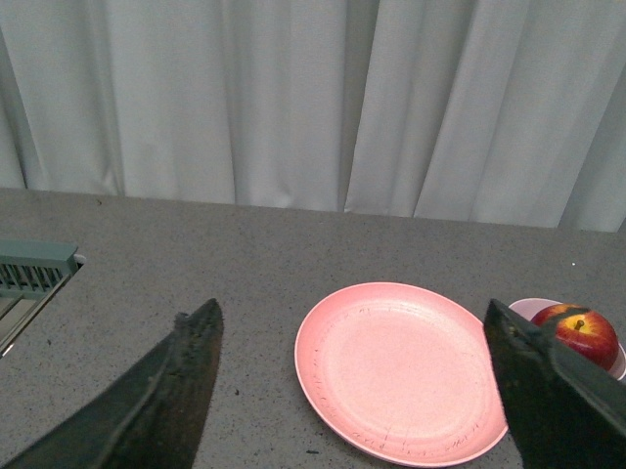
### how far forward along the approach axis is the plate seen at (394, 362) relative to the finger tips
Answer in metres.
about 0.223 metres

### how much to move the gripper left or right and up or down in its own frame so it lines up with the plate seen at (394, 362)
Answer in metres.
0.080 metres right, 0.261 metres down

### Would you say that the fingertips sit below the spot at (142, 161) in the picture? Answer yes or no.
yes

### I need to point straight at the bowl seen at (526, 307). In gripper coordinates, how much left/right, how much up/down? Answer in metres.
0.248 metres right, 0.236 metres down

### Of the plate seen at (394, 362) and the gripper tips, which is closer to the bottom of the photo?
the plate seen at (394, 362)

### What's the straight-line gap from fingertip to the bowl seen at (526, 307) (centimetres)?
about 44.5 centimetres

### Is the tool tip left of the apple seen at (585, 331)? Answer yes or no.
yes

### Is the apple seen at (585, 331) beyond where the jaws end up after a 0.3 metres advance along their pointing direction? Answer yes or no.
no

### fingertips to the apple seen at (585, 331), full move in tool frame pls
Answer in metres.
0.269 metres right, 0.211 metres down, 0.215 metres forward

